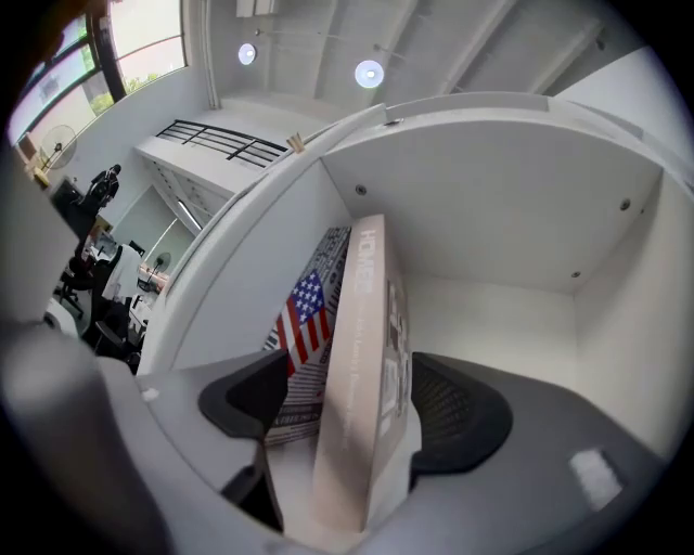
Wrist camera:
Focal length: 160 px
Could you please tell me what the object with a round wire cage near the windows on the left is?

It is an electric fan.

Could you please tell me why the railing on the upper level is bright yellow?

It's actually black, not yellow.

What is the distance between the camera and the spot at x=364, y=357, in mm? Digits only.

101

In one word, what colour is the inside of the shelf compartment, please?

White

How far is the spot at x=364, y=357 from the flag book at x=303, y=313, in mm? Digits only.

72

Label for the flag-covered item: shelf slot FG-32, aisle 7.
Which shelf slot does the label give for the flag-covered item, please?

Shelf slot FG-32

